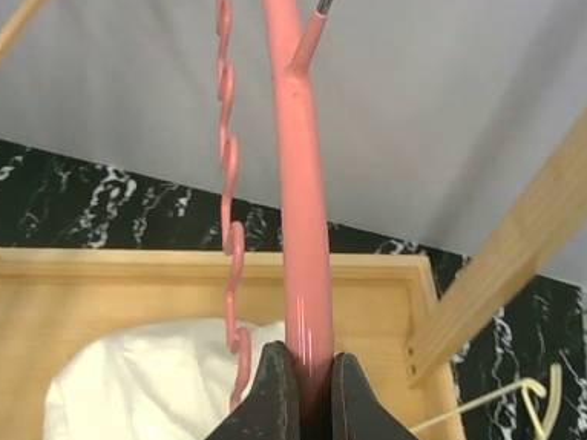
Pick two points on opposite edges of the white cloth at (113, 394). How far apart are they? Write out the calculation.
Physical size ~ 16.7 cm
Opposite edges: (46, 396), (230, 392)
Size in pixels = sqrt((230 - 46)**2 + (396 - 392)**2) = 184 px
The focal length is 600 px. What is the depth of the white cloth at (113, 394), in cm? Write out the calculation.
Distance from the camera = focal length * physical size / size in pixels = 600 * 16.7 / 184 = 54.5 cm
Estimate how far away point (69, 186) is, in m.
0.692
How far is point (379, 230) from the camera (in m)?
0.745
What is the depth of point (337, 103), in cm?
57.5
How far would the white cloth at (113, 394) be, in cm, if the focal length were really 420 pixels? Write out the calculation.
Distance from the camera = focal length * physical size / size in pixels = 420 * 16.7 / 184 = 38.1 cm
